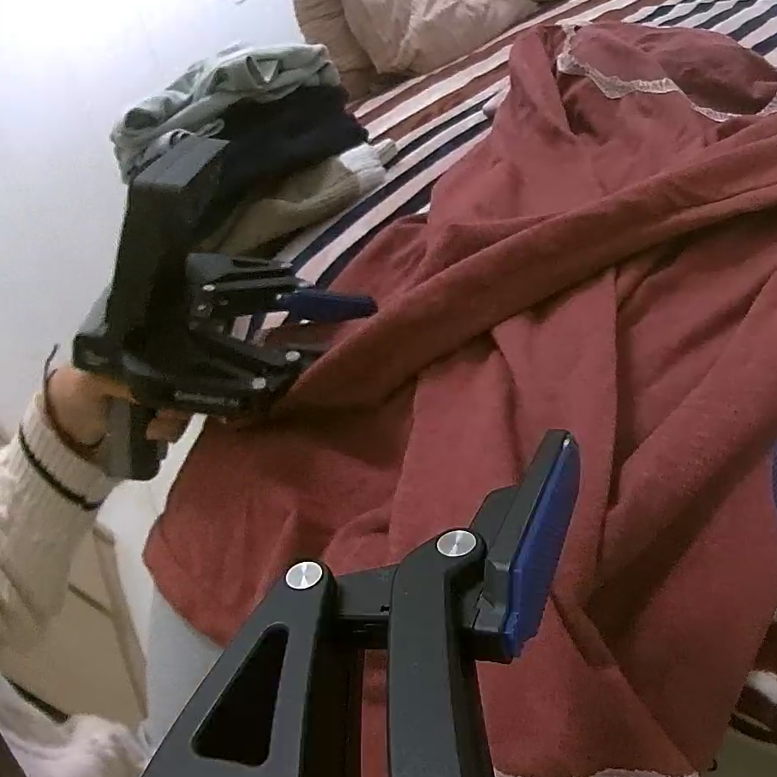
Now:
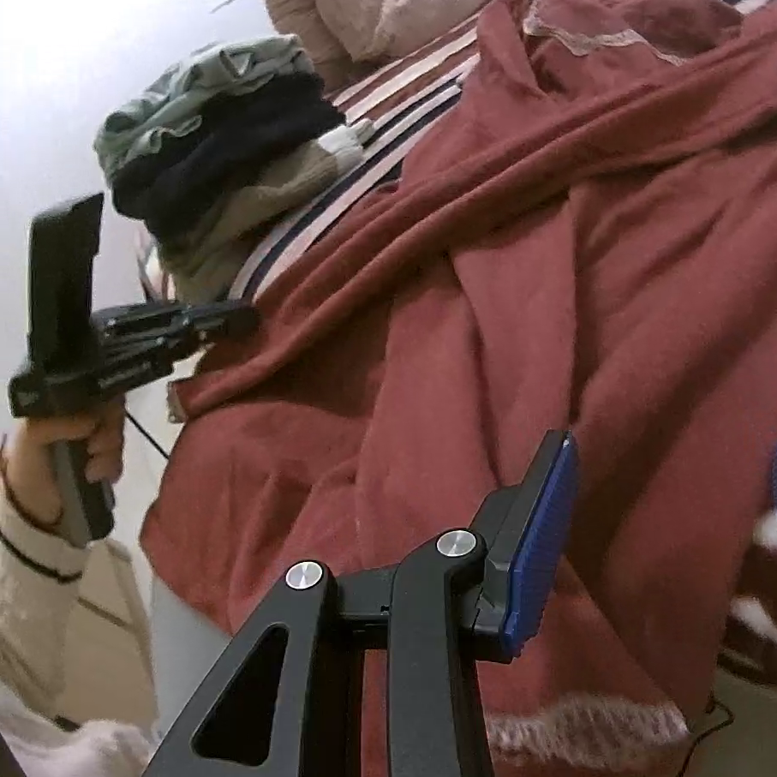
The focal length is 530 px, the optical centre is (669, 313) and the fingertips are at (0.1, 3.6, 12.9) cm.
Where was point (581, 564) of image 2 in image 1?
[603, 623]
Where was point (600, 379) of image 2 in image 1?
[638, 459]
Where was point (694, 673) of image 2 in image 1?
[707, 734]
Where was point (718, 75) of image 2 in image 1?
[760, 145]
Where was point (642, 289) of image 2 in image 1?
[678, 362]
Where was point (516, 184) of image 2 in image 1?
[553, 241]
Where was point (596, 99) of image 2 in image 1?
[635, 156]
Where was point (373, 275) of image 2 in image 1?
[403, 318]
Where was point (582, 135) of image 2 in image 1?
[621, 195]
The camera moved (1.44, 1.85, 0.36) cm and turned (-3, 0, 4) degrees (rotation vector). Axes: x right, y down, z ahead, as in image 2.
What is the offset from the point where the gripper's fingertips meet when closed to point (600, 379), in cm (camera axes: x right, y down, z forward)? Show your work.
Same point in image 1: (638, 459)
Lens distortion: too large to triangulate
Depth ≈ 16.0 cm
Right of the camera = (x − centre x) × depth ÷ focal length = (600 − 669) × 16.0 ÷ 530 = -2.1 cm
Down from the camera = (y − centre y) × depth ÷ focal length = (379 − 313) × 16.0 ÷ 530 = 2.0 cm
From the fingertips = (right, down, depth) − fingertips = (-2.1, 2.0, 16.0) − (0.1, 3.6, 12.9) = (-2.2, -1.6, 3.1) cm
Between the fingers? no
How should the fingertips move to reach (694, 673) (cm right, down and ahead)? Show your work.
Same point in image 1: (707, 734)
Lens distortion: too large to triangulate
Depth ≈ 12.0 cm
Right of the camera ≈ 0.7 cm
Down from the camera ≈ 9.9 cm
From the fingertips = (right, down, depth) − fingertips = (0.7, 9.9, 12.0) − (0.1, 3.6, 12.9) = (0.6, 6.3, -0.9) cm
Between the fingers? no
